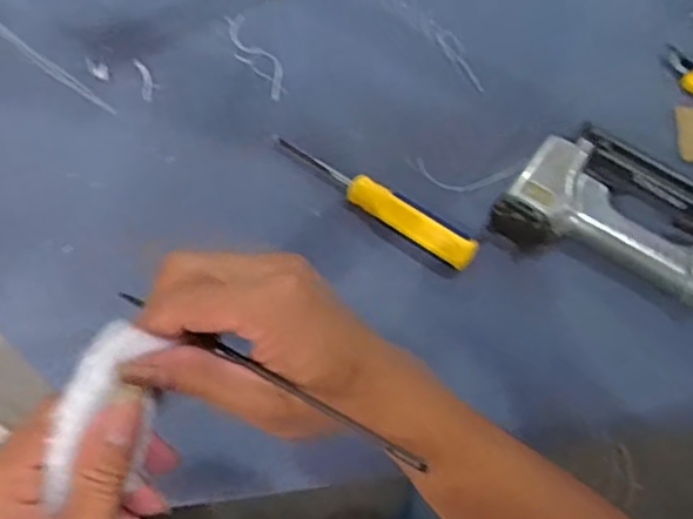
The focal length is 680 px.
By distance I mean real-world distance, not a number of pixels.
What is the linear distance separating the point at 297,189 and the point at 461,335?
0.183 metres

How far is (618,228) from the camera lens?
534mm

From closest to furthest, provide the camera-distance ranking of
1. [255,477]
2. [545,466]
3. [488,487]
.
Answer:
[488,487]
[545,466]
[255,477]

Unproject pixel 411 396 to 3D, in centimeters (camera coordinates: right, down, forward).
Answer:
(3.1, 6.5, 32.3)

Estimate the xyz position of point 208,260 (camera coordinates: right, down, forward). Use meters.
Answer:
(-0.060, 0.000, 0.298)

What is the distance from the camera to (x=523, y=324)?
0.529m

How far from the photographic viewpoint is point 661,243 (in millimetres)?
526

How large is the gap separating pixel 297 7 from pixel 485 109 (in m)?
0.230

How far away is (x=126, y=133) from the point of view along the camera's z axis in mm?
627

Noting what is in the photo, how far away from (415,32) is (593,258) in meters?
0.284

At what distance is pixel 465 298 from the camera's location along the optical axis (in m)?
0.527

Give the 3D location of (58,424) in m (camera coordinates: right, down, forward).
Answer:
(-0.109, 0.062, 0.261)

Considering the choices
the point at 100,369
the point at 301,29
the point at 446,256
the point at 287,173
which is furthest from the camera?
the point at 301,29

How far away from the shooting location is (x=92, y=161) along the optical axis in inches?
24.33

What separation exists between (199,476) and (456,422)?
0.748 ft

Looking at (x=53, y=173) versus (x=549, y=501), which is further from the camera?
(x=53, y=173)

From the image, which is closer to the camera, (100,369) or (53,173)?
(100,369)

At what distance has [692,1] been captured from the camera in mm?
710

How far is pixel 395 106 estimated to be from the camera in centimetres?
61.3

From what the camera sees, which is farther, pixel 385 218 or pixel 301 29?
pixel 301 29

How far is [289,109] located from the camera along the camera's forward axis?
24.57 inches

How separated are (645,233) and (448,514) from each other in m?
0.298

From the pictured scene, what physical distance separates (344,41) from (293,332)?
1.458 feet
